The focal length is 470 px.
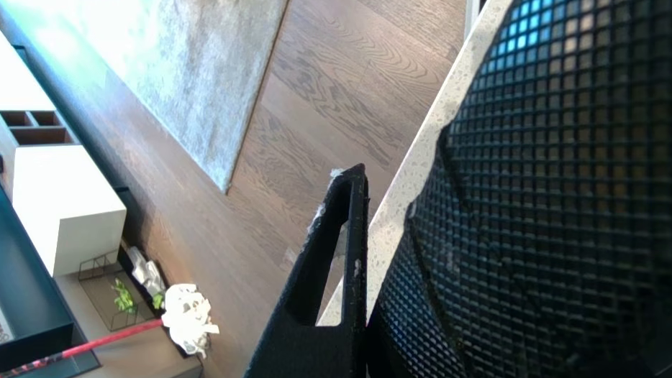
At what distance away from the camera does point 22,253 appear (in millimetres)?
2662

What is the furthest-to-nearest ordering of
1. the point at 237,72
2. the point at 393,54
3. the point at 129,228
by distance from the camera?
the point at 129,228 > the point at 237,72 > the point at 393,54

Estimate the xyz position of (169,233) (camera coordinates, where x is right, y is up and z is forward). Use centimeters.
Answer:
(-88.8, -23.9, 256.2)

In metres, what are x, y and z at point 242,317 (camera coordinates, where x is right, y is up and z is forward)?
(-0.435, -0.605, 2.194)

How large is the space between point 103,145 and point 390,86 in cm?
217.4

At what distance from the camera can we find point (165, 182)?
2.506 m

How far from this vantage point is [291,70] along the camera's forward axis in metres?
1.744

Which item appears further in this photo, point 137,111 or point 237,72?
point 137,111

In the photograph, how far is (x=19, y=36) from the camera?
3603 mm

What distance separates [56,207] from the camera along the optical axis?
2.373 meters

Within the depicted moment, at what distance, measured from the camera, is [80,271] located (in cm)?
267.7

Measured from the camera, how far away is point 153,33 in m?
2.374

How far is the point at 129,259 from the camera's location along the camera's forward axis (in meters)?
2.802

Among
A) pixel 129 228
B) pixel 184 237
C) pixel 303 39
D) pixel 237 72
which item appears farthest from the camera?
pixel 129 228

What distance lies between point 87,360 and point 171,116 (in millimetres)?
1246

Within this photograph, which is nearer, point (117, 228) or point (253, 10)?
point (253, 10)

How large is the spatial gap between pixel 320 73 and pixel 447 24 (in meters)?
0.517

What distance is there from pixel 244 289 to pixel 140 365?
736mm

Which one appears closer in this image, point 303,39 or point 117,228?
point 303,39

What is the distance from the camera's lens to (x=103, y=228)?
2.577 metres

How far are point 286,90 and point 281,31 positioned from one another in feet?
0.703

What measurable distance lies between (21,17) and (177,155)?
2121 millimetres

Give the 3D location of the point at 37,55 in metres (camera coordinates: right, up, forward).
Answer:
(-2.092, 0.937, 3.455)
